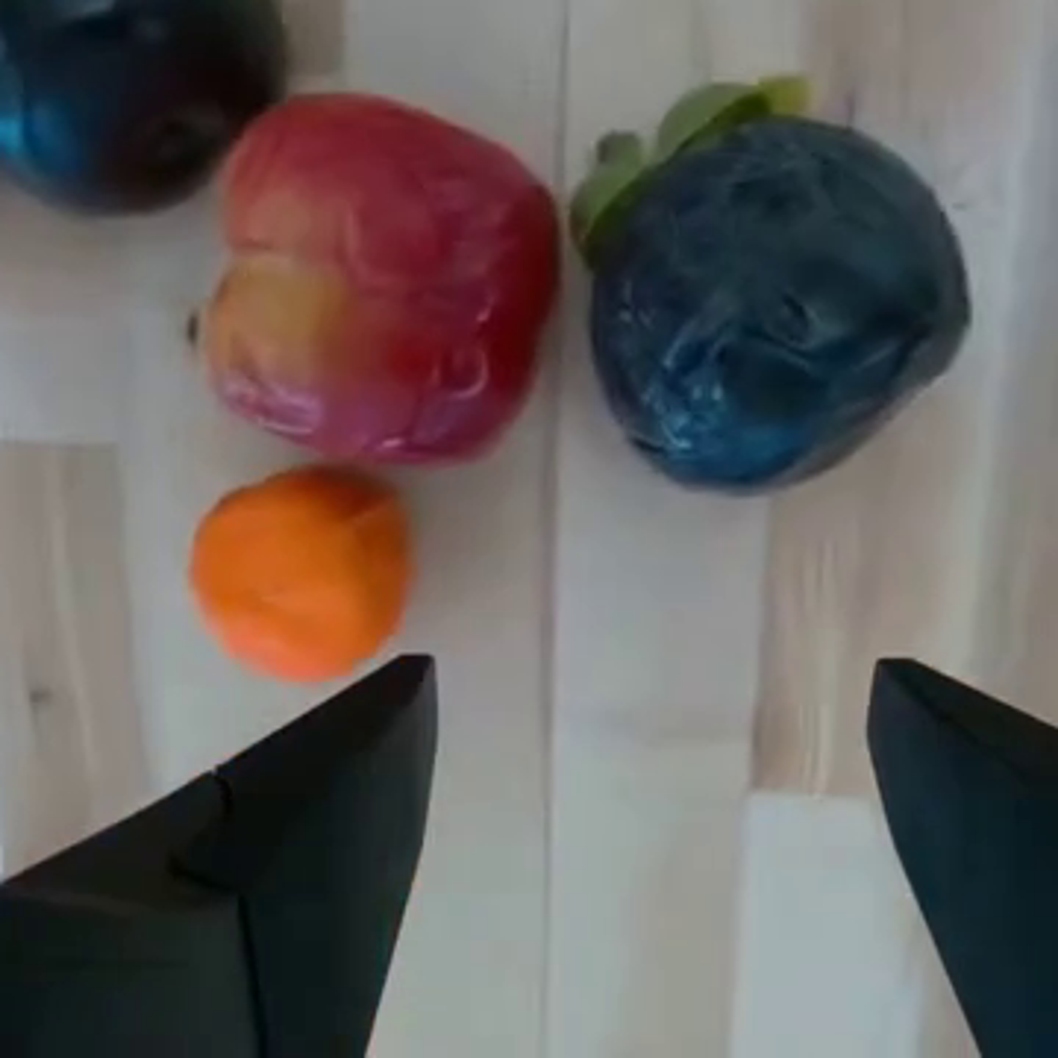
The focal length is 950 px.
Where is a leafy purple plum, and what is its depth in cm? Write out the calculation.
Location: (780, 263)
Edges: (594, 362), (933, 193)
Size in the image = √((933 - 594)² + (362 - 193)²) = 379 px
True size ≈ 5.9 cm
Distance from the camera = focal length · true size / size in the image = 950 · 5.9 / 379 = 14.8 cm
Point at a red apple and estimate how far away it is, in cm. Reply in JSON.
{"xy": [377, 280], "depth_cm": 14.4}
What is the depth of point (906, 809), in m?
0.096
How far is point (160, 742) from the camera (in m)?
0.222
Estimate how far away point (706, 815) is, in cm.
21.4
